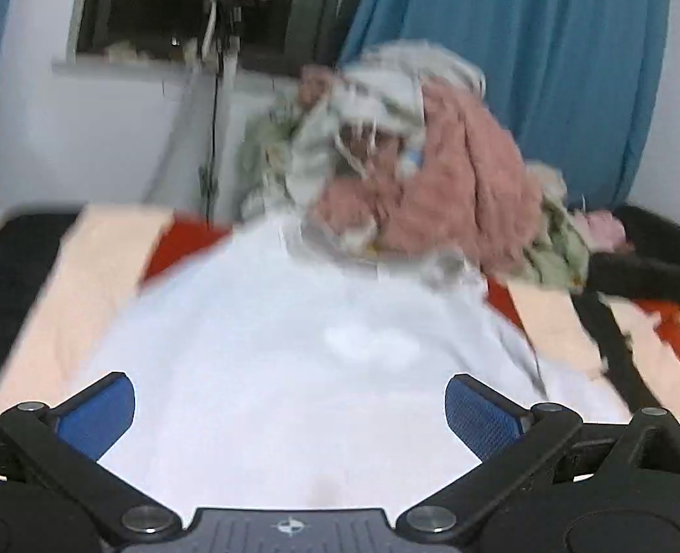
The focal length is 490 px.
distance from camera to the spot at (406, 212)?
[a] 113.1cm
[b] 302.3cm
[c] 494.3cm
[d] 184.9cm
a

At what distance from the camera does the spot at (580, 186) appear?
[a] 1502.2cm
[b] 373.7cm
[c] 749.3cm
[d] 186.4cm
d

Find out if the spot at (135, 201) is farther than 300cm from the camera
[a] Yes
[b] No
b

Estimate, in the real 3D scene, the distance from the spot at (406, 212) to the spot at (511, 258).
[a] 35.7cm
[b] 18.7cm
a

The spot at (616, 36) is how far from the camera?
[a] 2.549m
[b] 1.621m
b

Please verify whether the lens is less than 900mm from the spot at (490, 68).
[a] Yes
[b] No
b

